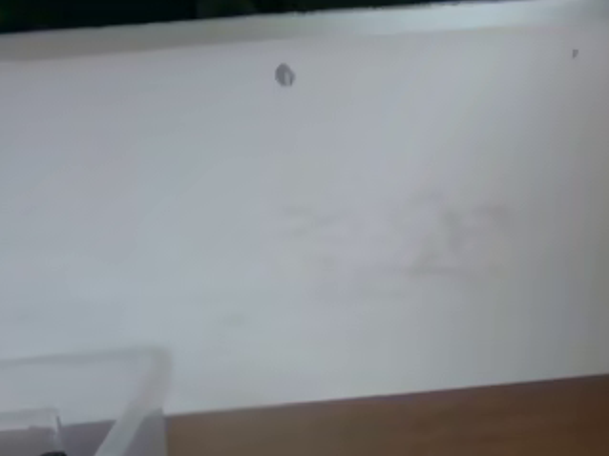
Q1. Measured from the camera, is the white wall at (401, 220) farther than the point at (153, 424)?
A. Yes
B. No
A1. A

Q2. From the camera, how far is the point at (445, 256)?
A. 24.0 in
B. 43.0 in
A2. A

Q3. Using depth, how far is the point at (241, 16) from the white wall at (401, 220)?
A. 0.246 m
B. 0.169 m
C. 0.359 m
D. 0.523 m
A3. A

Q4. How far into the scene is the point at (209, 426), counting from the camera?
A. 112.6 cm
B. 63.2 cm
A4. B

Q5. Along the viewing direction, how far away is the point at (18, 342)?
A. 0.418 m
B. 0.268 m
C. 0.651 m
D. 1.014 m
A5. C

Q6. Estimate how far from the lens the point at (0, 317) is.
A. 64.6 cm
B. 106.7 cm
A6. A

